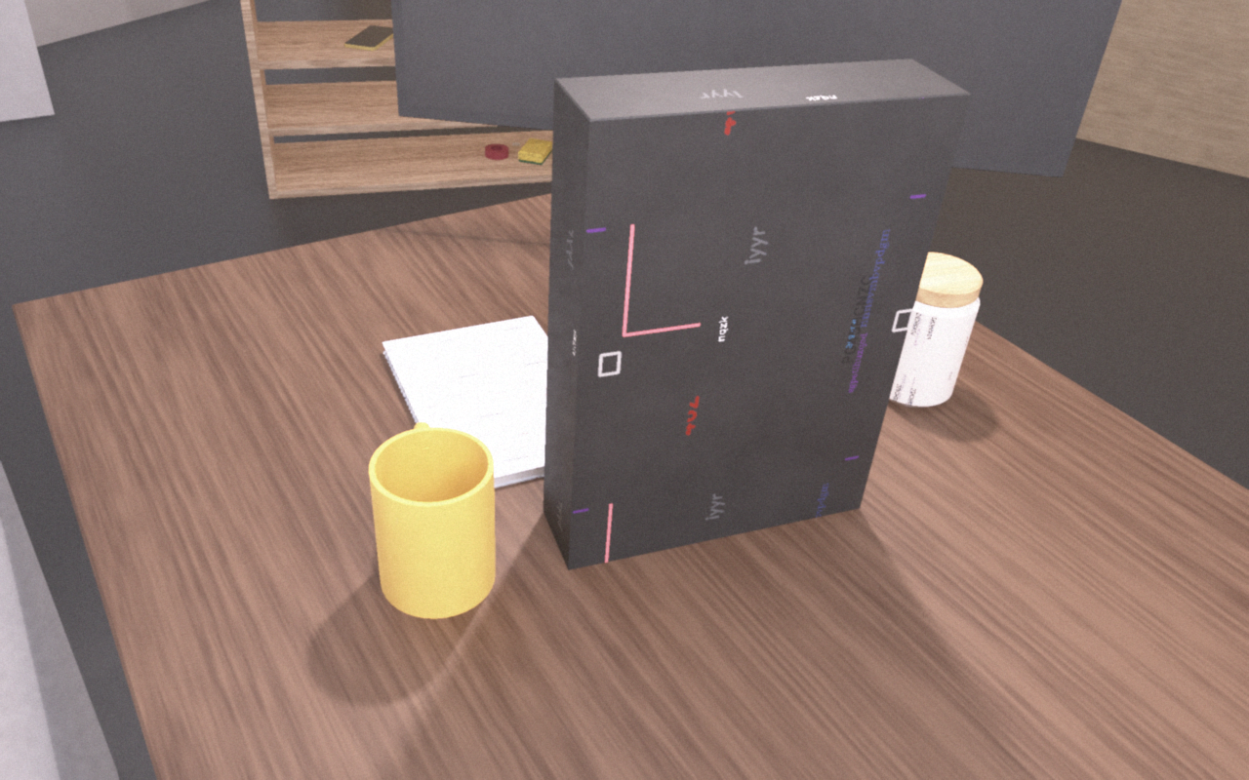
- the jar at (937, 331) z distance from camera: 0.750m
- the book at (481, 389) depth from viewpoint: 0.763m
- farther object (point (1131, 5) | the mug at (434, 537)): point (1131, 5)
